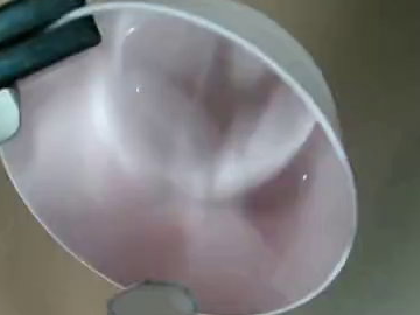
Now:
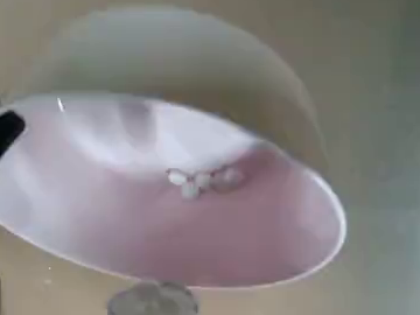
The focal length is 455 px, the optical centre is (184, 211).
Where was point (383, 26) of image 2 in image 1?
[374, 153]
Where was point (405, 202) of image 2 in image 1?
out of view
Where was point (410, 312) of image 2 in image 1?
out of view
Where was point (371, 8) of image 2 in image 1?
[369, 135]
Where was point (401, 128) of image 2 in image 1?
[364, 251]
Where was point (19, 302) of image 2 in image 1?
out of view
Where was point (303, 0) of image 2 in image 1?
hidden
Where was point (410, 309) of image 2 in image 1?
out of view
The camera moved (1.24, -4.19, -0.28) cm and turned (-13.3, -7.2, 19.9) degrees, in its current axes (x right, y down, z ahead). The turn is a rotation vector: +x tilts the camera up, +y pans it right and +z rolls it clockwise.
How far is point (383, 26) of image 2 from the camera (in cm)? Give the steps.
Match in image 1: (374, 153)
Lens distortion: small
With the camera's turn undone = (374, 153) rotated by (13.3, 7.2, -19.9) degrees = (407, -48)
Shift in y = -48 - 26 = -74 px
Pixels from centre = -48 - 211 = -259 px
Depth = (focal length × move down - pixels from centre × move ahead) / shift = (455 × (-4.19) - (-259) × (-0.28)) / (-74) = (-1906.45 - 72.52) / (-74) = -1978.97 / (-74) = 26.7 cm
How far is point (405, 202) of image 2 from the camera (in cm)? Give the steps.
Match in image 1: out of view, so can't triangulate
Depth by eye ≈ 35.3 cm
